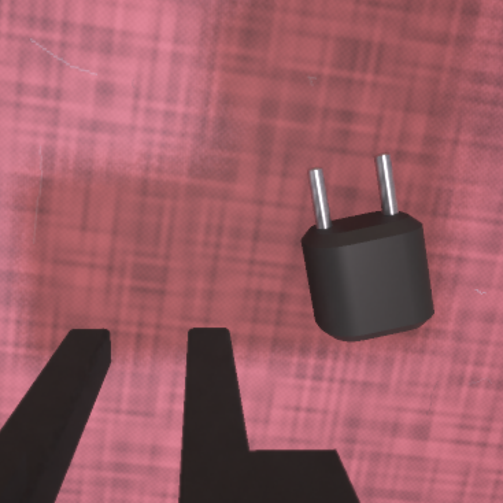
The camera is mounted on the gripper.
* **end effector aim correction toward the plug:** right by 57 mm, up by 22 mm
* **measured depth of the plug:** 127 mm
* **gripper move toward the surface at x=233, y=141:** right by 23 mm, up by 54 mm, forward by 23 mm
